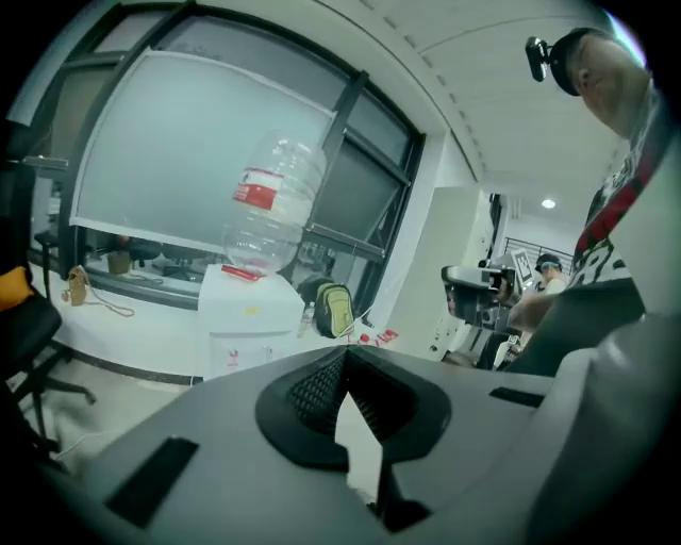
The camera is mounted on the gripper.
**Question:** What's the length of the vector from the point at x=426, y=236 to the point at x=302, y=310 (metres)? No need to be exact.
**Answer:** 1.2 m

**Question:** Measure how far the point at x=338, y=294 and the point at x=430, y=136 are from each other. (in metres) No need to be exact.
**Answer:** 1.9 m

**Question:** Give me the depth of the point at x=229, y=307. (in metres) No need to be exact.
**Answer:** 0.3 m

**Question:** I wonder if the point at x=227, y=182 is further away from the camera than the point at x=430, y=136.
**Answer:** no

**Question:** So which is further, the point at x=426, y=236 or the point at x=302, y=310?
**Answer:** the point at x=426, y=236

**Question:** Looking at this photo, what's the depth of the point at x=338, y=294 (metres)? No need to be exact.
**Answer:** 1.2 m

